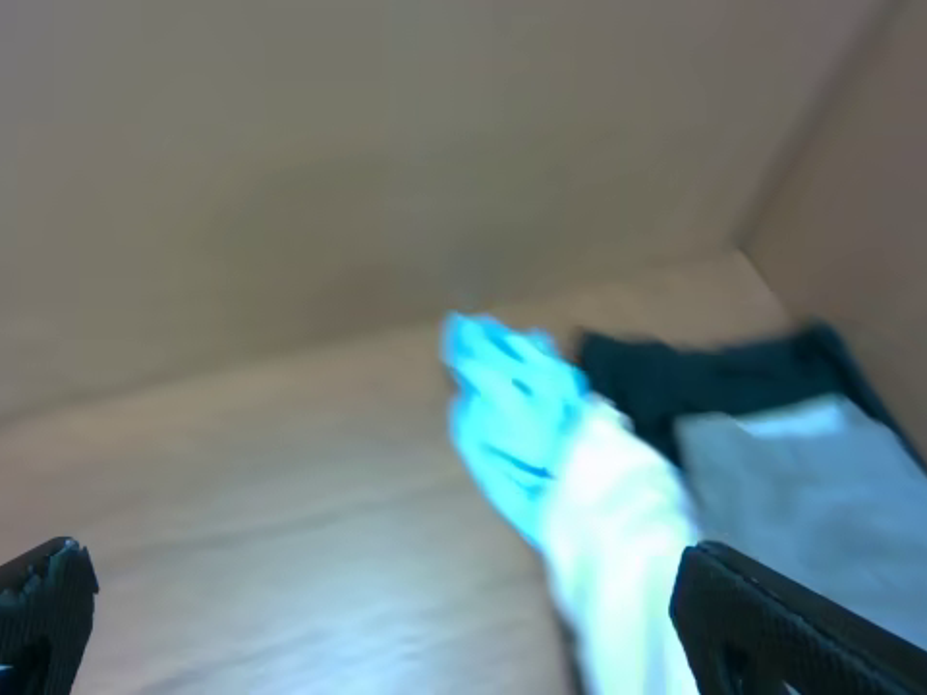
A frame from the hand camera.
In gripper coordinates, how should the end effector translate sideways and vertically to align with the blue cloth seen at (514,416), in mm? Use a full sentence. To line the gripper up with the blue cloth seen at (514,416) in its own frame, it should move 102mm right and 188mm down.
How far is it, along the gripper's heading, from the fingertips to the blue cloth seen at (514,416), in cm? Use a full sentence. The gripper's remaining advance to be level with the blue cloth seen at (514,416) is 36.0cm.
